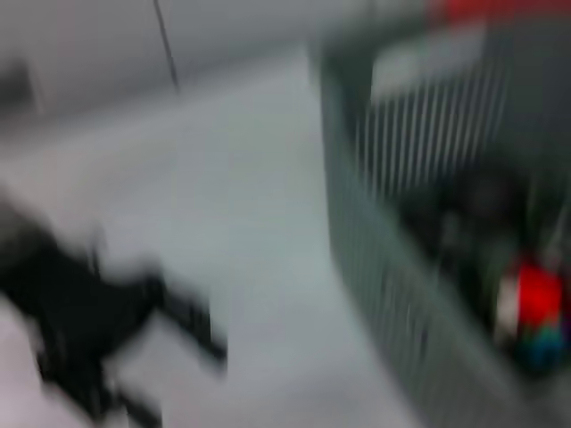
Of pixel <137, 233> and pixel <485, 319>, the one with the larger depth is pixel <137, 233>.
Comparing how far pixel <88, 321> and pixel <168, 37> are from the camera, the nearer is pixel <88, 321>.
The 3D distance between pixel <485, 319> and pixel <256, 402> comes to 209 mm.
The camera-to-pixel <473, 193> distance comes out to 541 mm.
